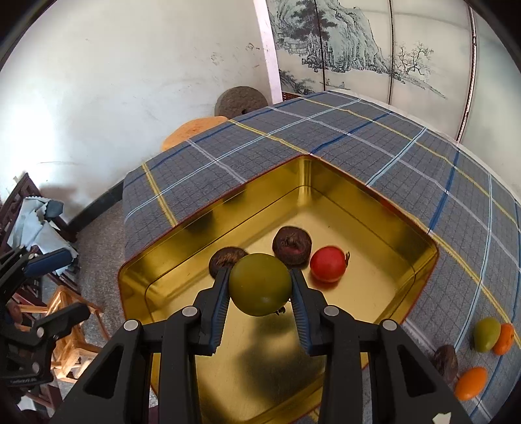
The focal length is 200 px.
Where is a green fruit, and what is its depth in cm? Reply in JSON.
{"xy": [259, 286], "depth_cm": 9.9}
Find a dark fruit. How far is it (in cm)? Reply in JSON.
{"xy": [227, 256], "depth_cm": 16.8}
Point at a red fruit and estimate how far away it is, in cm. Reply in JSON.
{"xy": [328, 264], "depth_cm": 15.2}
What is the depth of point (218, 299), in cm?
8.6
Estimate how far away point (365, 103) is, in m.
0.423
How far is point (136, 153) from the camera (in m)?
1.307
